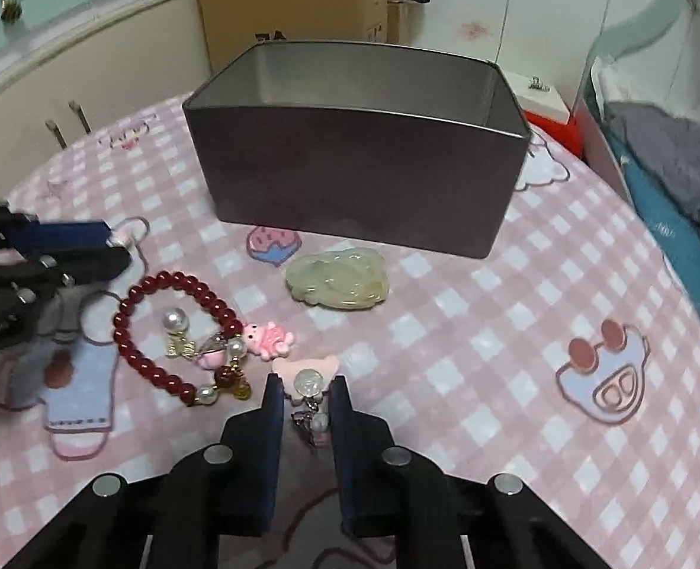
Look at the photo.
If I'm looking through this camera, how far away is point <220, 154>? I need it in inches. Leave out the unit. 5.7
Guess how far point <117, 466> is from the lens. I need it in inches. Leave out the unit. 4.1
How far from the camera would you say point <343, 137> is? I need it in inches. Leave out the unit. 5.1
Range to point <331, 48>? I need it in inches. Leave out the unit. 7.0
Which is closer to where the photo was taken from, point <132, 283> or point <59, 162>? point <132, 283>
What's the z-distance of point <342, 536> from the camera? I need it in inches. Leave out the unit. 3.8
